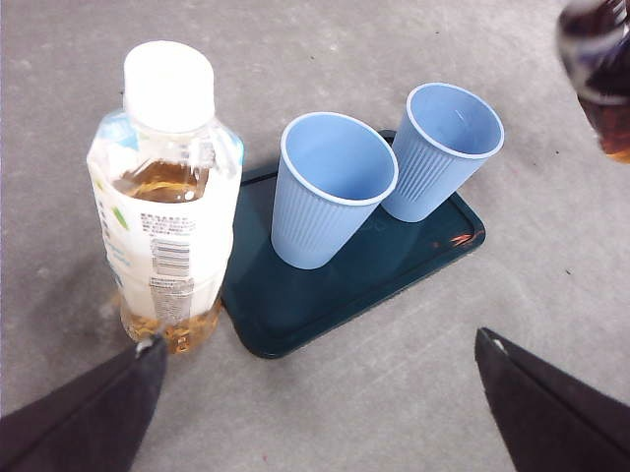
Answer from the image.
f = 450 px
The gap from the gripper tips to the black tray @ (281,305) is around twenty-three centimetres.
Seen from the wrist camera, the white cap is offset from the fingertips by five centimetres left.
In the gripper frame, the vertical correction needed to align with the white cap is seven centimetres up.
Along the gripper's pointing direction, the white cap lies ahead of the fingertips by six centimetres.
